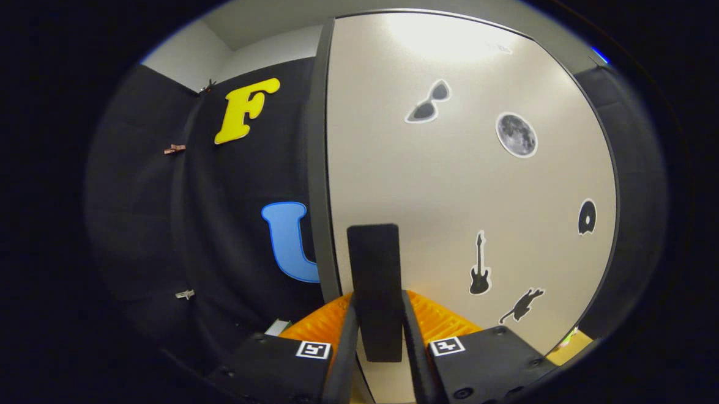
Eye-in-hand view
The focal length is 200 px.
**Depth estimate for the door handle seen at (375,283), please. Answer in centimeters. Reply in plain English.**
The estimated depth of the door handle seen at (375,283) from the camera is 12.0 centimeters.

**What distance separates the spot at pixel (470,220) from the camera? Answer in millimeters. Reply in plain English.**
Seen from the camera, the spot at pixel (470,220) lies at a depth of 129 millimeters.

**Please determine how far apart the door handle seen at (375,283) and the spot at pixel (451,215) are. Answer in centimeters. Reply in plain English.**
A straight line from the door handle seen at (375,283) to the spot at pixel (451,215) would be 7.7 centimeters long.

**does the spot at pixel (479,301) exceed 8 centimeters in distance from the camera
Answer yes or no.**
Yes

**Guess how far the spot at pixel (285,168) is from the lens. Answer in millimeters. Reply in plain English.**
The camera is separated from the spot at pixel (285,168) by 466 millimeters.

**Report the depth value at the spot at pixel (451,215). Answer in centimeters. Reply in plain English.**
Seen from the camera, the spot at pixel (451,215) lies at a depth of 13.2 centimeters.

